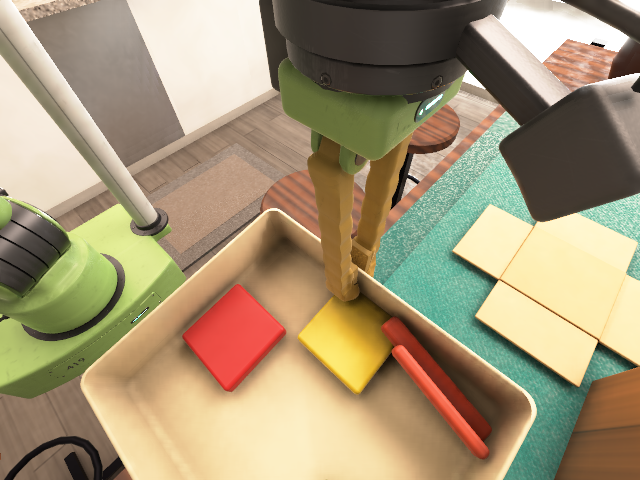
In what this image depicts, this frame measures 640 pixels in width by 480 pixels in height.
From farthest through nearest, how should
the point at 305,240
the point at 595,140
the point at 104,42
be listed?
the point at 104,42 > the point at 305,240 > the point at 595,140

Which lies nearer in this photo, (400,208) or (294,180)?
(400,208)

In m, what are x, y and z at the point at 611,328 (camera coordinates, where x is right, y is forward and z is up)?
(0.406, 0.430, -0.123)

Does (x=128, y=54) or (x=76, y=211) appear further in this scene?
(x=76, y=211)

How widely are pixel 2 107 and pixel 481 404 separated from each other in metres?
2.14

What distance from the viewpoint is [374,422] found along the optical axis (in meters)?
0.21

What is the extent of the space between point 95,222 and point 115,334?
0.30 m

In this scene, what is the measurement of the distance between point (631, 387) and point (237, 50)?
250.8 cm

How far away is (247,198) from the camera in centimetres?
191.2

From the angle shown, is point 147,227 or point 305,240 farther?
point 147,227

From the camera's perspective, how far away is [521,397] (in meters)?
0.17

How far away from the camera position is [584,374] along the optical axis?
0.41 meters

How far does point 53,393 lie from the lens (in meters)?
1.31

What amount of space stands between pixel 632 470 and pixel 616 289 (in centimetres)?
28.9

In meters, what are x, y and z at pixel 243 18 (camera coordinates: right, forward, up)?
(-0.509, 2.053, 1.473)

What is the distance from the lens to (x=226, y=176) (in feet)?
6.66

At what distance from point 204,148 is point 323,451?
7.703 ft

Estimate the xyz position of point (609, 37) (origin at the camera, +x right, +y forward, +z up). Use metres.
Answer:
(1.747, 1.862, 1.222)

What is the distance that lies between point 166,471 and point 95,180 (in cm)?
222.2

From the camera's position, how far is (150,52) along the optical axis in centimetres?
176.1

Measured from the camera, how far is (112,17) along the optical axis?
5.097 feet

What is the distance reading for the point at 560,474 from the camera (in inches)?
13.46

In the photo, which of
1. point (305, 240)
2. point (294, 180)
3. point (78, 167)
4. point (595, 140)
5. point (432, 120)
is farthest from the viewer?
point (78, 167)
